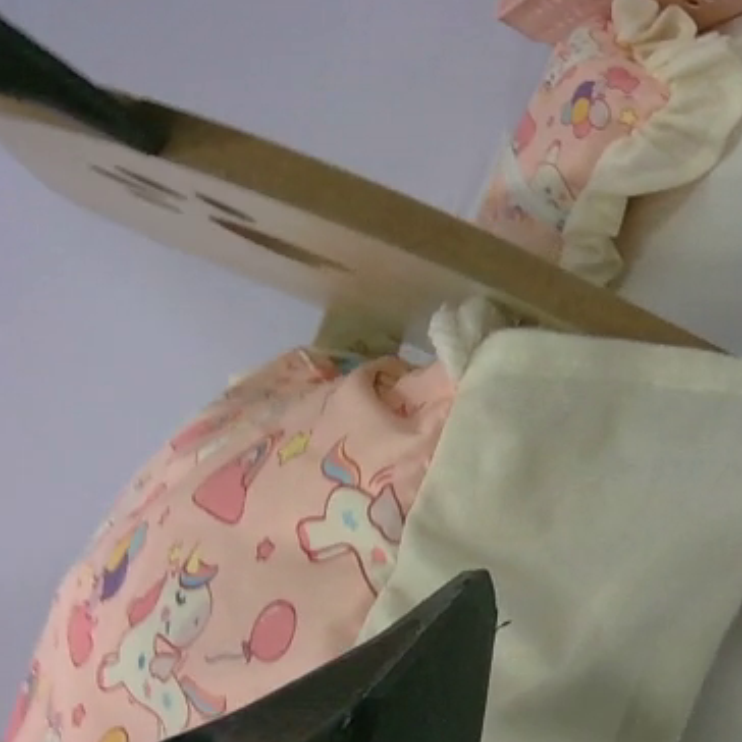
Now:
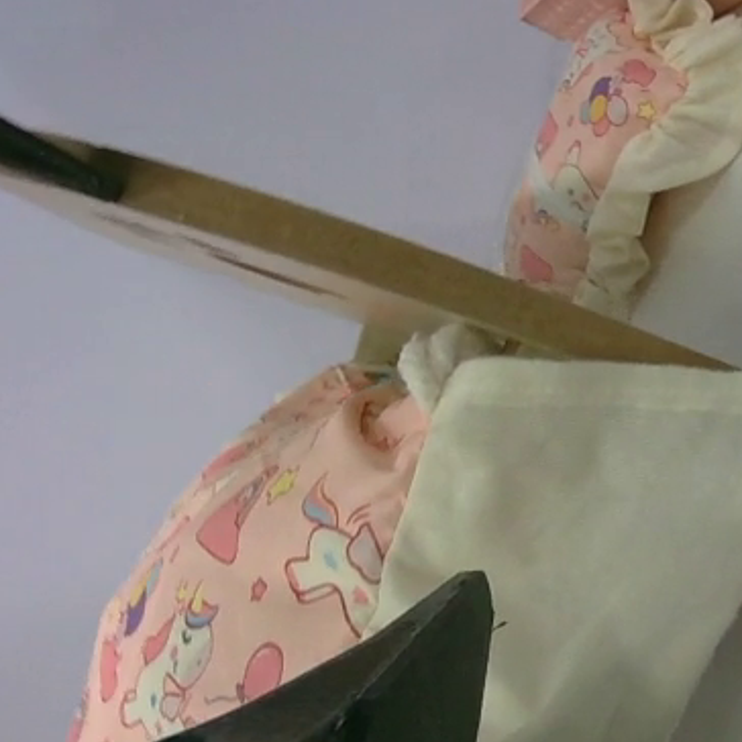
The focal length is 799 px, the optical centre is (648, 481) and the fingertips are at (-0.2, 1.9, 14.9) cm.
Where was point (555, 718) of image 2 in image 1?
[578, 673]
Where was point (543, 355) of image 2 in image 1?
[567, 331]
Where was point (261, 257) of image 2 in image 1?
[287, 223]
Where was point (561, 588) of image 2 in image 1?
[579, 552]
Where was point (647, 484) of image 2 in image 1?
[661, 458]
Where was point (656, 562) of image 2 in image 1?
[674, 531]
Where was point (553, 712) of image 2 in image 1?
[576, 668]
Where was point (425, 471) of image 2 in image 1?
[451, 436]
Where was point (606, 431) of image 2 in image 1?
[625, 405]
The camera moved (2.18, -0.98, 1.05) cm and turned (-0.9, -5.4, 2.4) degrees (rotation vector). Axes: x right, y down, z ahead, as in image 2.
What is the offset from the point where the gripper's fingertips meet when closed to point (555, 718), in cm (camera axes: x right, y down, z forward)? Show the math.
Same point in image 1: (578, 673)
Lens distortion: small
With the camera's turn undone = (578, 673) rotated by (0.9, 5.4, -2.4) degrees = (661, 660)
Parallax in x = 661 - 555 = 106 px
Pixels from centre = 661 - 648 = 13 px
Depth = (focal length · move right - pixels from centre · move ahead) / parallax = (799 · 2.18 - 13 · 1.05) / 106 = (1741.82 - 13.65) / 106 = 1728.17 / 106 = 16.3 cm
Right of the camera = (x - centre x) · depth / focal length = (555 - 648) · 16.3 / 799 = -1.9 cm
Down from the camera = (y - centre y) · depth / focal length = (718 - 481) · 16.3 / 799 = 4.8 cm
Offset = (right, down, depth) - fingertips = (-1.9, 4.8, 16.3) - (-0.2, 1.9, 14.9) = (-1.7, 2.9, 1.4) cm
Between the fingers? no
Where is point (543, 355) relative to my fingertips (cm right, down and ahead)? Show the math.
Same point in image 1: (567, 331)
Lens distortion: small
With the camera's turn undone = (567, 331) rotated by (0.9, 5.4, -2.4) degrees = (636, 321)
Parallax in x = 636 - 543 = 93 px
Pixels from centre = 636 - 648 = -12 px
Depth = (focal length · move right - pixels from centre · move ahead) / parallax = (799 · 2.18 - (-12) · 1.05) / 93 = (1741.82 - (-12.6)) / 93 = 1754.42 / 93 = 18.9 cm
Right of the camera = (x - centre x) · depth / focal length = (543 - 648) · 18.9 / 799 = -2.5 cm
Down from the camera = (y - centre y) · depth / focal length = (355 - 481) · 18.9 / 799 = -3.0 cm
Offset = (right, down, depth) - fingertips = (-2.5, -3.0, 18.9) - (-0.2, 1.9, 14.9) = (-2.3, -4.9, 4.0) cm
Between the fingers? no
